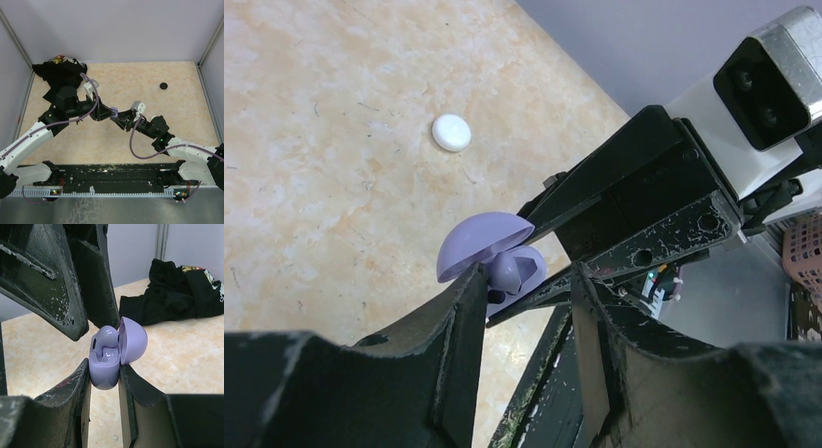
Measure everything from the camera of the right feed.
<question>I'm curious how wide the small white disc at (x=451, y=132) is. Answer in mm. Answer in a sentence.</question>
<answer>The estimated width of the small white disc at (x=451, y=132) is 49 mm.</answer>
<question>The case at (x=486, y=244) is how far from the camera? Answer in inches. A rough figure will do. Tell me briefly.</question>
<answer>The case at (x=486, y=244) is at a depth of 6 in.</answer>
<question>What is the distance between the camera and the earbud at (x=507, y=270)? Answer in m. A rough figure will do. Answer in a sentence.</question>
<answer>From the lens, the earbud at (x=507, y=270) is about 0.15 m away.</answer>
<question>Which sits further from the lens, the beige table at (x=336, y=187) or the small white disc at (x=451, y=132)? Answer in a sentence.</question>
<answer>Of the two, the small white disc at (x=451, y=132) and the beige table at (x=336, y=187), the farther is the small white disc.</answer>
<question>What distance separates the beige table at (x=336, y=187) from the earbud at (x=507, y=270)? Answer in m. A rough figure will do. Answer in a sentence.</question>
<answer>Going straight from the beige table at (x=336, y=187) to the earbud at (x=507, y=270) covers 0.30 m.</answer>
